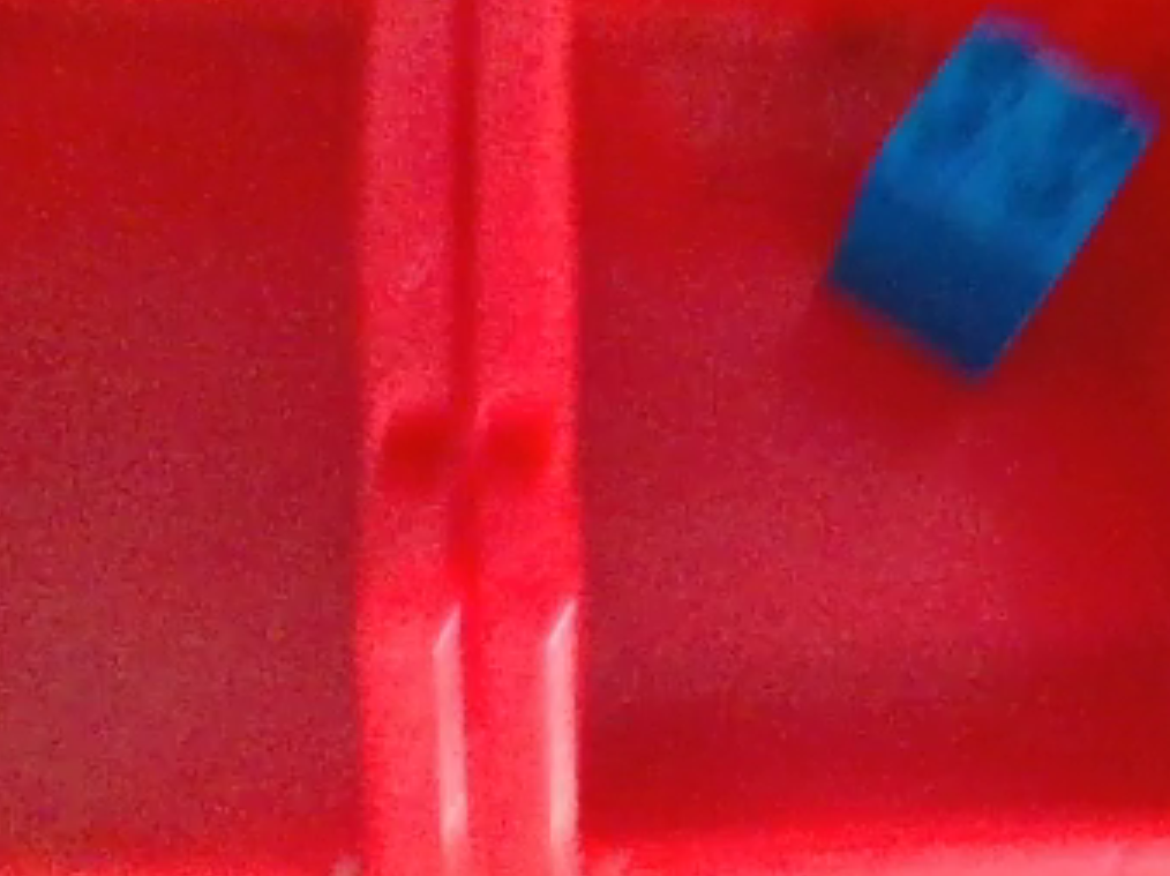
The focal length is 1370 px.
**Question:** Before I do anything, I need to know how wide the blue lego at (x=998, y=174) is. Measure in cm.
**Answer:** 3 cm

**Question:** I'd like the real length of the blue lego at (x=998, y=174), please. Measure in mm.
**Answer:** 46 mm

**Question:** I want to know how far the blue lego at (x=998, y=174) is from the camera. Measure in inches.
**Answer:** 8 in

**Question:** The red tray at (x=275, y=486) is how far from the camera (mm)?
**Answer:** 209 mm

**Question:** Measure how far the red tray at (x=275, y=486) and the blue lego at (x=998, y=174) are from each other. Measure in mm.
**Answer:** 117 mm

